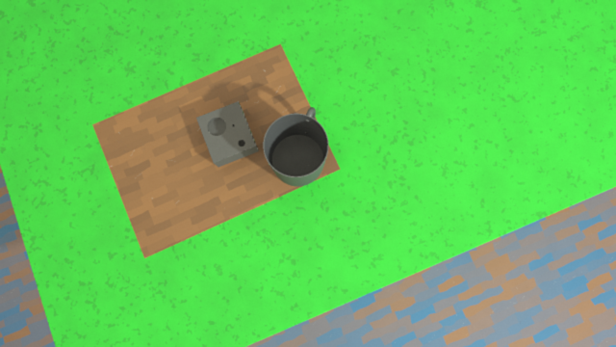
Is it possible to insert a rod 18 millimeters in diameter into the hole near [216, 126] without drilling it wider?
yes
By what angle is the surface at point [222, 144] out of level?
0 deg
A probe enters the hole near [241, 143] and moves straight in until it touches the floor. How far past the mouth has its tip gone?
14 millimeters
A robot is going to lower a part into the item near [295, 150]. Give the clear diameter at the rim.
93 millimeters
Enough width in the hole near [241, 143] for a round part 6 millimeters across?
yes
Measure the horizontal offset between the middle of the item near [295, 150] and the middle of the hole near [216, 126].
143 millimeters
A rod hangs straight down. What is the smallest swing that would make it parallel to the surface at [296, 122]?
1 deg
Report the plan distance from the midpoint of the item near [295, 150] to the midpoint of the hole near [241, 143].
95 millimeters
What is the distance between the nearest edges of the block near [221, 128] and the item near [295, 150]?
23 millimeters
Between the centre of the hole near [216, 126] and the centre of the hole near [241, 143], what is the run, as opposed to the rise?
50 millimeters
